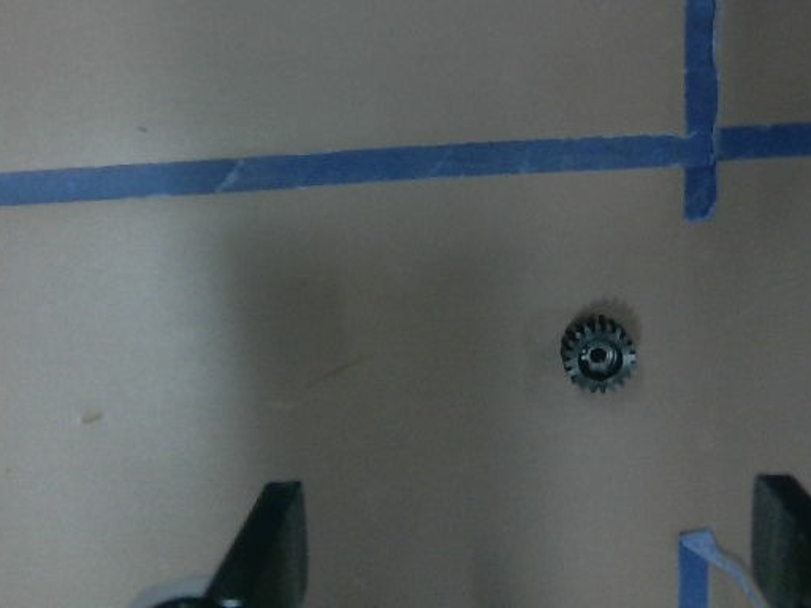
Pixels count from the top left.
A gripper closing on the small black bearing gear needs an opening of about 0.022 m.
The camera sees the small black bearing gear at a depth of 0.223 m.
